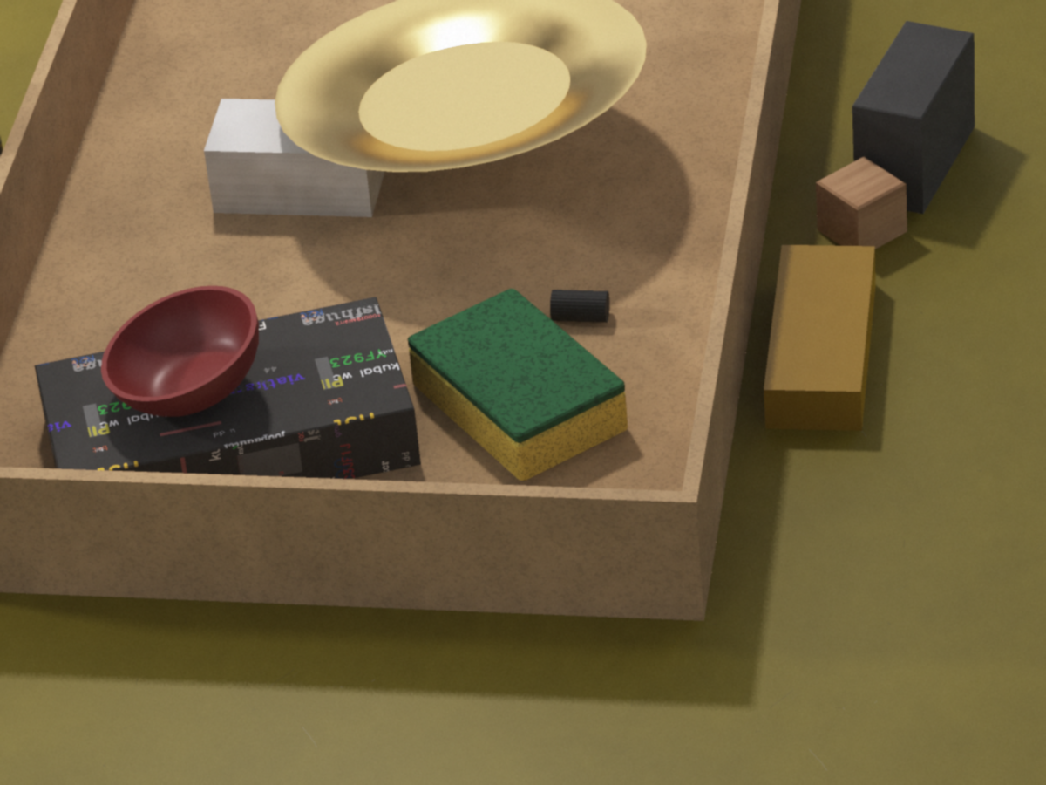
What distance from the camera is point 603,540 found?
6.420 feet

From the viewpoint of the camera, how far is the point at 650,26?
2370 mm

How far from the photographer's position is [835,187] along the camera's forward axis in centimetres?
218.5

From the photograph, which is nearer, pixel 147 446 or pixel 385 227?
pixel 147 446

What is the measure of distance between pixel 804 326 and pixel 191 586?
0.345 meters

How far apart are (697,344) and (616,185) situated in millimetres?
148

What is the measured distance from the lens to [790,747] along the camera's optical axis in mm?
1909

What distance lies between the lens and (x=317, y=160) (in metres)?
2.228

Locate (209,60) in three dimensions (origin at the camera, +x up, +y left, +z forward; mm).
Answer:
(191, 180, 2376)

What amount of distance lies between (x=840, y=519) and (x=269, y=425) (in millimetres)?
287

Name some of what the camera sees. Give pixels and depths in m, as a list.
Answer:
- bowl (183, 351): 2.093 m
- plate (458, 80): 2.254 m

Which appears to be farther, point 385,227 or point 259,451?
point 385,227

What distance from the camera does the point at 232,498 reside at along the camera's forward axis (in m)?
1.973

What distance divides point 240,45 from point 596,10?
0.235 meters

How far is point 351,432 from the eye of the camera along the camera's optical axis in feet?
6.751

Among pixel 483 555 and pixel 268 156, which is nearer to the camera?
pixel 483 555

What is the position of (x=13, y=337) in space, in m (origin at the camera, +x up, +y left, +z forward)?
(0.029, 0.270, 2.188)

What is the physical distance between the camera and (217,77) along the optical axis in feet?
7.751
